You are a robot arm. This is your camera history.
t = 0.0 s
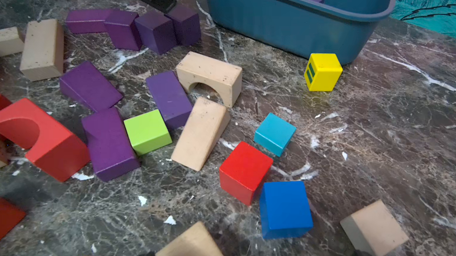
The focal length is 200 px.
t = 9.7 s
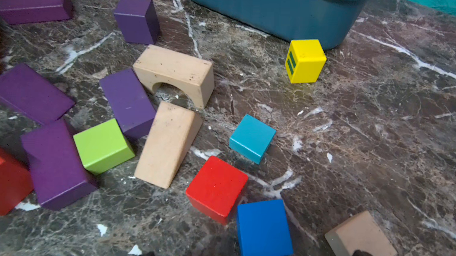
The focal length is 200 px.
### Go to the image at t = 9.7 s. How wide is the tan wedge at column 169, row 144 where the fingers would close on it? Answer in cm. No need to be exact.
3 centimeters

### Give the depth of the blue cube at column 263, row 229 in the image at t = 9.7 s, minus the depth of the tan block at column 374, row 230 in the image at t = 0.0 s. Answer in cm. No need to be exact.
-2 centimeters

